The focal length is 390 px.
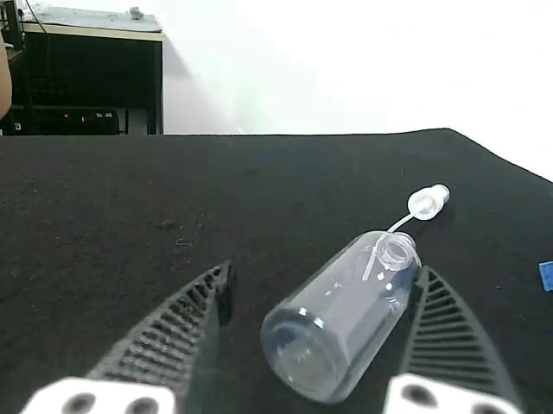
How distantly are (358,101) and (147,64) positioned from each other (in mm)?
958

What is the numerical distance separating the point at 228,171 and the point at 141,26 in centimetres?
128.8

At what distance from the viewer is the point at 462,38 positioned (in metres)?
0.54

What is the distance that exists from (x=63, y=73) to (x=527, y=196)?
1470mm

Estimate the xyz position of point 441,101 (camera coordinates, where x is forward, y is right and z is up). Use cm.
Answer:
(57.8, 25.0, 14.9)

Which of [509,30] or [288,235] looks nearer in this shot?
[288,235]

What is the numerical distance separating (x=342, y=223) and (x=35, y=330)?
0.18m

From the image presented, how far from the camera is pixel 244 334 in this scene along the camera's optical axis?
18.1 cm

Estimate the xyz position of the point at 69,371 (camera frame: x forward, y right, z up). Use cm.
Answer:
(15.8, -8.1, -6.8)

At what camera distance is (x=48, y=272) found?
0.20m

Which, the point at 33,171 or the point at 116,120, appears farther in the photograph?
the point at 116,120

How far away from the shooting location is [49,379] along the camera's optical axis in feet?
0.51

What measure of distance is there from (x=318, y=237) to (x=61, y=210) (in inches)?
6.53

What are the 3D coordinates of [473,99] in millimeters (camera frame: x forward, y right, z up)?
(533, 274, 140)

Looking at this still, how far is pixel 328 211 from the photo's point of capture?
0.28 metres

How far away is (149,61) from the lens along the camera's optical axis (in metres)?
1.41

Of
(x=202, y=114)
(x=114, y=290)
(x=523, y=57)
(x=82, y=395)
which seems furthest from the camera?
(x=202, y=114)

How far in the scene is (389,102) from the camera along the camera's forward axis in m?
0.67

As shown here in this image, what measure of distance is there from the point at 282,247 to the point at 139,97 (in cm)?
140.2

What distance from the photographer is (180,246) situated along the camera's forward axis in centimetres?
23.1

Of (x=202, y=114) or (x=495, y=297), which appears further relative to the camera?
(x=202, y=114)

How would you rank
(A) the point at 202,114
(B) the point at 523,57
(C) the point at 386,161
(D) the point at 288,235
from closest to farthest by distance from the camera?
1. (D) the point at 288,235
2. (C) the point at 386,161
3. (B) the point at 523,57
4. (A) the point at 202,114

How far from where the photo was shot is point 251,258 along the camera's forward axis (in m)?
0.23
